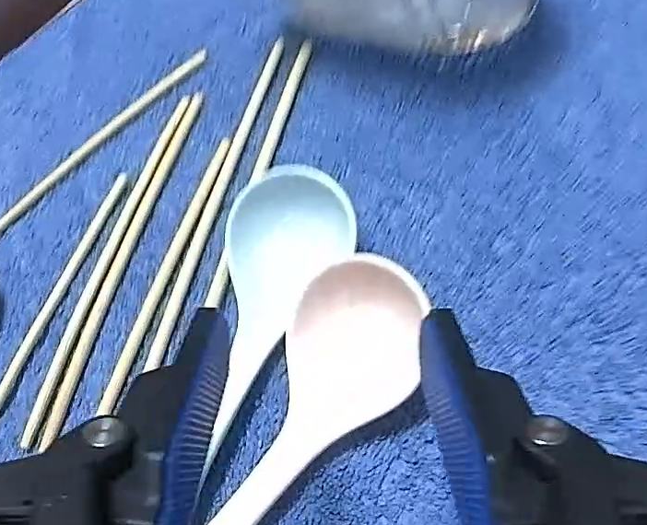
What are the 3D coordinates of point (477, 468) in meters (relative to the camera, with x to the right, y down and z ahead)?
(0.023, 0.031, 0.079)

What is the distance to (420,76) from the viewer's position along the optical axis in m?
0.239

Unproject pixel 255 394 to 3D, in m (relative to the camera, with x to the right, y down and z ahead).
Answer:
(-0.023, 0.046, 0.191)

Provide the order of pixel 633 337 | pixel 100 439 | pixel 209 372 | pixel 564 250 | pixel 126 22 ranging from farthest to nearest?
pixel 126 22
pixel 564 250
pixel 633 337
pixel 209 372
pixel 100 439

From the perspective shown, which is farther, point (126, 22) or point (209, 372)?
point (126, 22)

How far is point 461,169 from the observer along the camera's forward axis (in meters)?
0.208

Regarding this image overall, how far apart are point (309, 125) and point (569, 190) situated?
4.62 inches

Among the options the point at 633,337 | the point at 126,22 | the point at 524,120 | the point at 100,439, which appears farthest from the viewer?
the point at 126,22

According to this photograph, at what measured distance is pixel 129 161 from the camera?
27.9cm

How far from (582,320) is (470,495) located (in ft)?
0.340

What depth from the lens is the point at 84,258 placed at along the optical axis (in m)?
0.251

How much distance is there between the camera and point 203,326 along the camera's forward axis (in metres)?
0.113

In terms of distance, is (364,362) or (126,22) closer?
(364,362)

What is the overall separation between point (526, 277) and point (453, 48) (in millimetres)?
111

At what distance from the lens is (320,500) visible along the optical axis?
0.541ft

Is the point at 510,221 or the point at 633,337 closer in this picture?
the point at 633,337

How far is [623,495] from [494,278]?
0.116 m

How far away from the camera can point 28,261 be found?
0.268 meters

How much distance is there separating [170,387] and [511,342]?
113mm

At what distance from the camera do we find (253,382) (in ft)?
0.633

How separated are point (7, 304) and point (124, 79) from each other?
156 millimetres

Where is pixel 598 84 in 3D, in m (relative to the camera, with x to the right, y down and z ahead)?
(0.113, -0.069, 0.203)

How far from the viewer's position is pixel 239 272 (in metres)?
0.202
